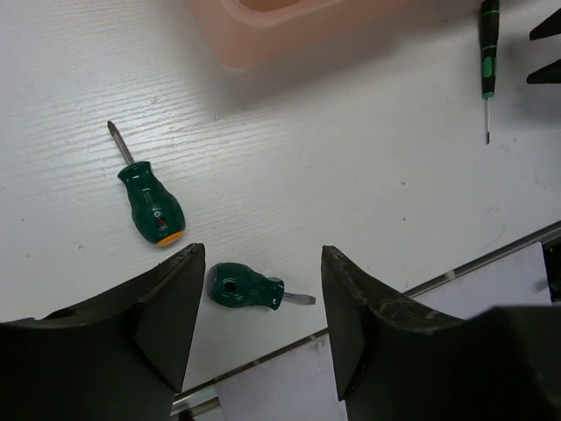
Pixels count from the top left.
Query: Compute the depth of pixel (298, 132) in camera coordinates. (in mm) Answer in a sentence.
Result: Seen from the camera, pixel (298, 132) lies at a depth of 302 mm.
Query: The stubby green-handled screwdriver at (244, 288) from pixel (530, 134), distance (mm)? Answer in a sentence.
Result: The vector from the stubby green-handled screwdriver at (244, 288) to pixel (530, 134) has a length of 369 mm.
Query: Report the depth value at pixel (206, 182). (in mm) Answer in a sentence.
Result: From where the picture was taken, pixel (206, 182) is about 278 mm away.
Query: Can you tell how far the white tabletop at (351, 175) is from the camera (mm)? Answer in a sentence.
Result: The distance between the lens and the white tabletop at (351, 175) is 317 mm.
